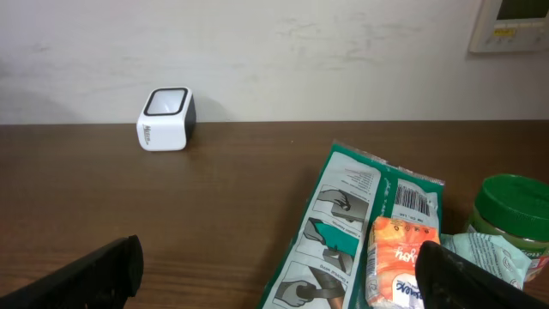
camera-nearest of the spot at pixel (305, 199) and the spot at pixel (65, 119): spot at pixel (305, 199)
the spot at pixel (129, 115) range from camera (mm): 653
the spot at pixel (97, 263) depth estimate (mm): 76
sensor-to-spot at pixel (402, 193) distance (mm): 307
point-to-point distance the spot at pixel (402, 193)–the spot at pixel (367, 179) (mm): 40
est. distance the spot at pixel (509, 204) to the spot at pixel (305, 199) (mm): 219
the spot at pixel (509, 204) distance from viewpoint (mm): 235
